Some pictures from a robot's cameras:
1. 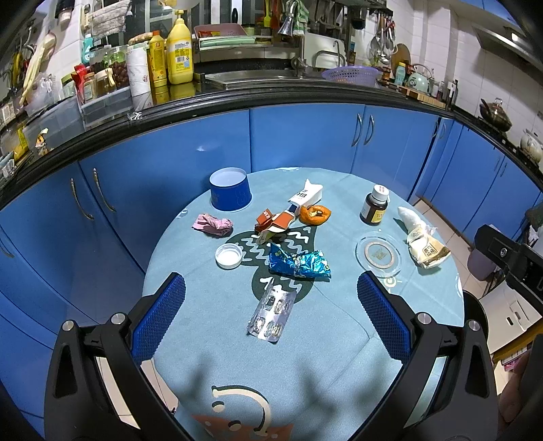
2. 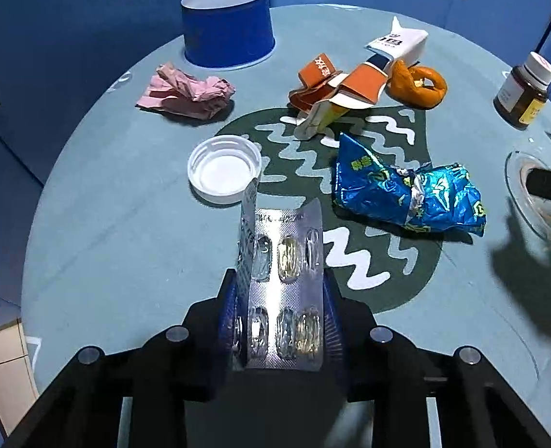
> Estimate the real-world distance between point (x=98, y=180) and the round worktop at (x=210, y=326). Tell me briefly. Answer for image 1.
~351 mm
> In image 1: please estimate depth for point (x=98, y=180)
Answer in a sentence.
It's roughly 307 mm from the lens.
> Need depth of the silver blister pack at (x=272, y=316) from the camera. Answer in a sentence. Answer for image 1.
It's 241 mm away.
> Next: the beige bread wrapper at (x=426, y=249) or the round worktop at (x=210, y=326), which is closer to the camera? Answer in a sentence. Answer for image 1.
That's the round worktop.
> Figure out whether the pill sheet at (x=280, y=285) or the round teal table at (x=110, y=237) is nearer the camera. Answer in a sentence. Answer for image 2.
That's the pill sheet.
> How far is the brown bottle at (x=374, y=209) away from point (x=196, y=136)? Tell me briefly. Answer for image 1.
Around 361 mm, point to point.
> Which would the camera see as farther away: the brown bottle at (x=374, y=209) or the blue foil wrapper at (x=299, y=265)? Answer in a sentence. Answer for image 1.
The brown bottle lies farther out.
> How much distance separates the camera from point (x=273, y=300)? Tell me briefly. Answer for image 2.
Around 120 mm.
